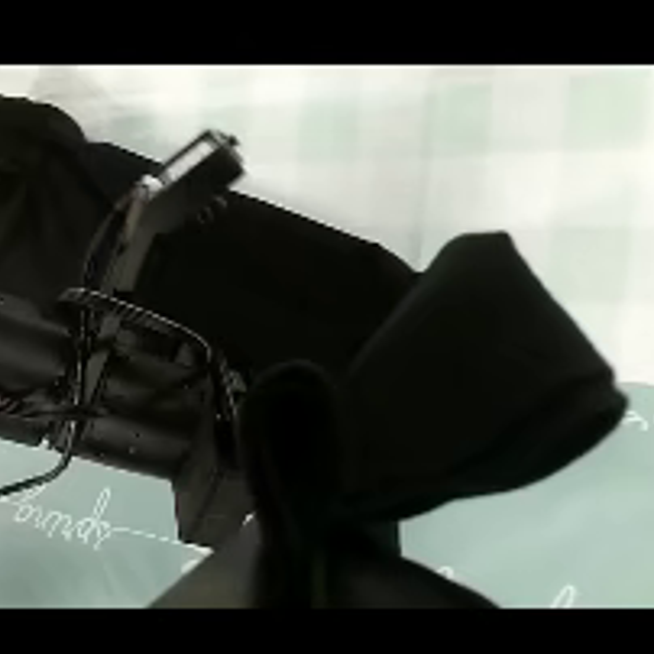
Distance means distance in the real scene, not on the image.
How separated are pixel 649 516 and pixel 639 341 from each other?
0.088m

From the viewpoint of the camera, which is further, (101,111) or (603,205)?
(101,111)

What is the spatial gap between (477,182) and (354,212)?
2.97 inches

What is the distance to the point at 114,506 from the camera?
1.707 ft

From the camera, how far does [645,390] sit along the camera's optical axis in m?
0.384

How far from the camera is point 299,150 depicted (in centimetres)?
48.2

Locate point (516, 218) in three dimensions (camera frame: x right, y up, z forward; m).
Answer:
(0.104, 0.059, 0.420)

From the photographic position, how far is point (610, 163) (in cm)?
40.3

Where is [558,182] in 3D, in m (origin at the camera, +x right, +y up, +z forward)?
(0.124, 0.077, 0.413)

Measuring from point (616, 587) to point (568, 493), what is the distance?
51 mm

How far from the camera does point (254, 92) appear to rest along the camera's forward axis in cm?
50.0

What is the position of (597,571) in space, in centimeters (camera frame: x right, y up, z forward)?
(13.9, -12.6, 38.2)

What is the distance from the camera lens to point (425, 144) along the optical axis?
44.7 centimetres

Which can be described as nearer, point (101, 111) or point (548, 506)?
point (548, 506)

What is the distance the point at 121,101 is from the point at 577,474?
1.323 ft

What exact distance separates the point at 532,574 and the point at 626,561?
0.047 m

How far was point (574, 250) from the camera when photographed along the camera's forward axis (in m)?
0.405

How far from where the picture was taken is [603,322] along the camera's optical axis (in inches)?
15.58

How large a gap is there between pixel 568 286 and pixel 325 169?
16.5 centimetres

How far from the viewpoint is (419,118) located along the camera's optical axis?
1.479ft
